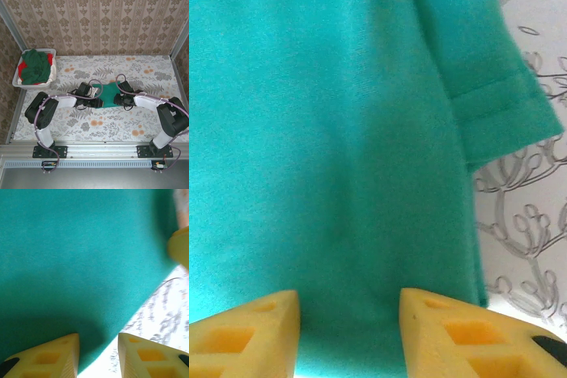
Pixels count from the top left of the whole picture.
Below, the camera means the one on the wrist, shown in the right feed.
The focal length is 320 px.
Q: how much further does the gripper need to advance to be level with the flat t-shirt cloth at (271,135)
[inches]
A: 1.3
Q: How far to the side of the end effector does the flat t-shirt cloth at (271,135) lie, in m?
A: 0.026 left
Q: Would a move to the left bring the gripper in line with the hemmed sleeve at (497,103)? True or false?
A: false
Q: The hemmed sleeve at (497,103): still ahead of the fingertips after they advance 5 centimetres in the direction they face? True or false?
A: false
